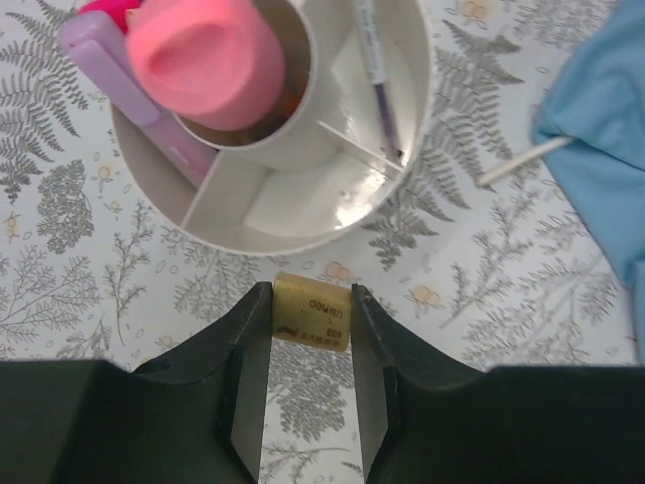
| the point at (351, 83) depth value | 225 millimeters |
| the point at (262, 158) z-depth | 173 millimeters |
| direct distance the point at (545, 37)–the point at (351, 83) | 119 millimeters |
